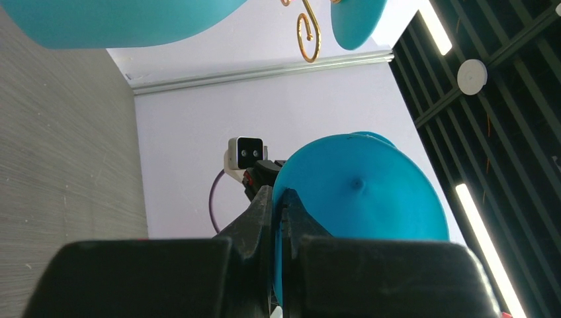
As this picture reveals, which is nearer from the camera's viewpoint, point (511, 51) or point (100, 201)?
point (100, 201)

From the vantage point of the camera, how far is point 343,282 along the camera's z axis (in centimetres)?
3.1

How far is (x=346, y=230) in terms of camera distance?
5.83 inches

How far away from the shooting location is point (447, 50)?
2023mm

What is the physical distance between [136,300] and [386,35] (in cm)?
111.1

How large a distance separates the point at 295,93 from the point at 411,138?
1.413 ft

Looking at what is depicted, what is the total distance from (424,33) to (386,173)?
255.1 cm

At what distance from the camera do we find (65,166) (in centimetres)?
42.5

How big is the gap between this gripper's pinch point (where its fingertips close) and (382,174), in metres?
0.056

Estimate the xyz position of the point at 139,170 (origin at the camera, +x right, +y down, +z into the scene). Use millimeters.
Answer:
(-394, 28, 797)

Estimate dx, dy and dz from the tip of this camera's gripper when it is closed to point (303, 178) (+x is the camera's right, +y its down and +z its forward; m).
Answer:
(0.015, -0.008, 0.001)

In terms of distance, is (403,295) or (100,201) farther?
(100,201)

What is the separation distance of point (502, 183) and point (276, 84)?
170.1cm

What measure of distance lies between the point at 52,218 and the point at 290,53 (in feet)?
2.569

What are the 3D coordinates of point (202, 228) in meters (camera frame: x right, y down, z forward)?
(-0.219, 0.191, 0.799)

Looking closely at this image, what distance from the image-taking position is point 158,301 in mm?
30

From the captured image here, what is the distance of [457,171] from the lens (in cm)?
219.0

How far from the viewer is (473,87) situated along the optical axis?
1.812m

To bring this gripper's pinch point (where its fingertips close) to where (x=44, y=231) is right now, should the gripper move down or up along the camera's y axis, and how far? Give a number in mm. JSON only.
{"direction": "down", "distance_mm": 71}

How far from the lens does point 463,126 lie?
2.044m

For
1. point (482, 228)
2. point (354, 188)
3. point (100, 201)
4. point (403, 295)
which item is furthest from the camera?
point (482, 228)

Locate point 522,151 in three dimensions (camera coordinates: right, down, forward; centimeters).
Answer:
(146.6, -5.6, 170.4)

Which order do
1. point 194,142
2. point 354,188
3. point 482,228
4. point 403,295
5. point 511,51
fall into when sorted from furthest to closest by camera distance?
point 482,228
point 511,51
point 194,142
point 354,188
point 403,295

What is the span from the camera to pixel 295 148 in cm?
91.5

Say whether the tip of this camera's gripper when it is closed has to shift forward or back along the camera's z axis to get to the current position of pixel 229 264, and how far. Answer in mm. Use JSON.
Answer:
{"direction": "back", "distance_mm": 110}

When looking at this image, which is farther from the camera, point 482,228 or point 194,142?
point 482,228

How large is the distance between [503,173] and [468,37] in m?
0.942
